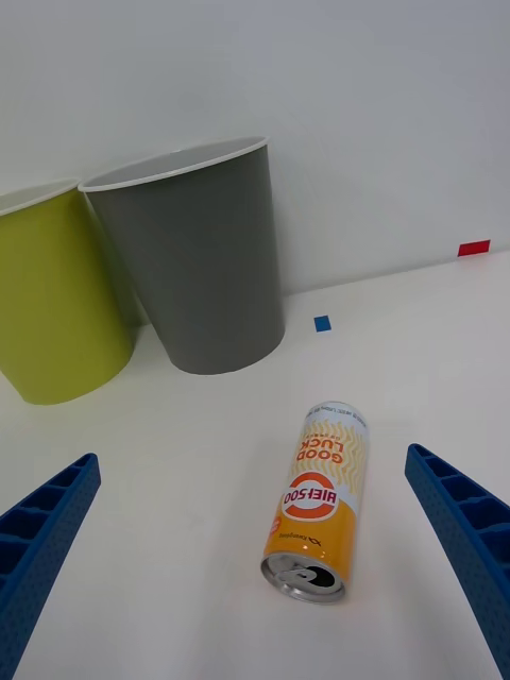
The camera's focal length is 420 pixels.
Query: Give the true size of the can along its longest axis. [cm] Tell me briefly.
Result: 14.0 centimeters, roughly.
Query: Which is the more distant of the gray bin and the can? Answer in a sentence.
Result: The gray bin is more distant.
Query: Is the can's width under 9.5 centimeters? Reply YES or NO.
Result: YES.
